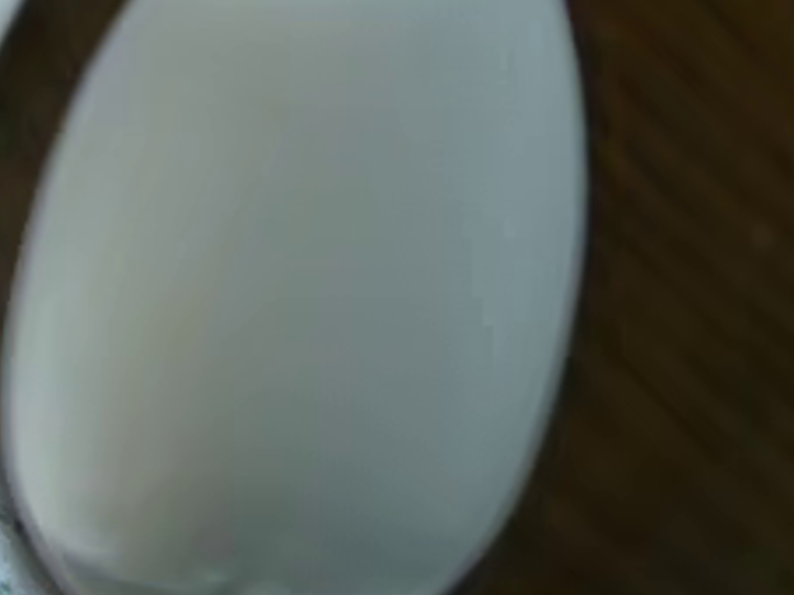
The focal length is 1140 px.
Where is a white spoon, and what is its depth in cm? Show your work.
Location: (295, 299)
Endpoints: (12, 313), (534, 444)
Size in the image = sqrt((534 - 12)^2 + (444 - 313)^2) = 538 px
Physical size: about 3.9 cm
Distance = focal length * physical size / size in the image = 1140 * 3.9 / 538 = 8.3 cm
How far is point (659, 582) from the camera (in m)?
0.090
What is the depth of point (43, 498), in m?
0.084
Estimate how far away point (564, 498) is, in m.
0.088
